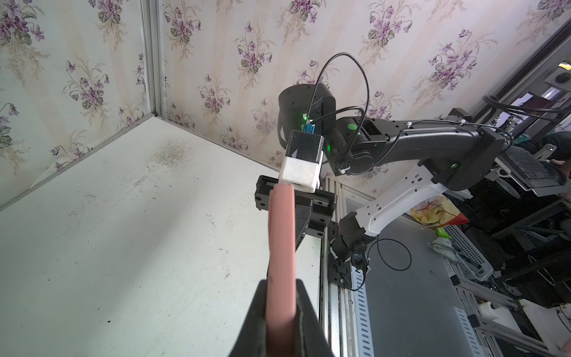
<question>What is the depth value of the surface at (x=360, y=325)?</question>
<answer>about 50.2 centimeters</answer>
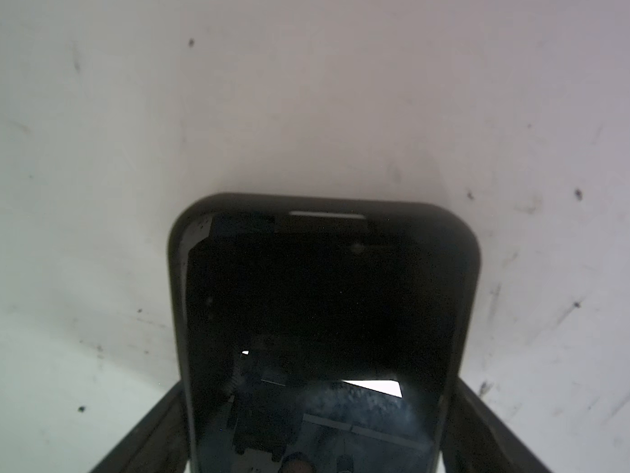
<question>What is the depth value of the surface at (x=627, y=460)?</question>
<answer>about 10.7 centimeters</answer>
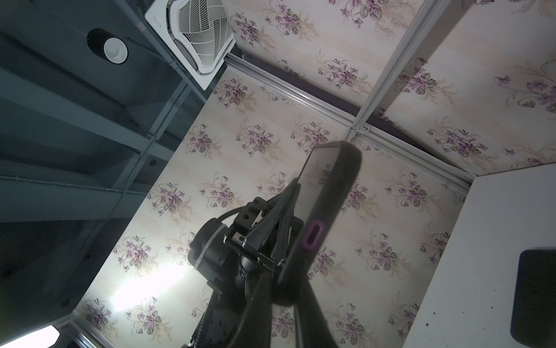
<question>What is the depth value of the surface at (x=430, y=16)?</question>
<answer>about 29.7 centimeters</answer>
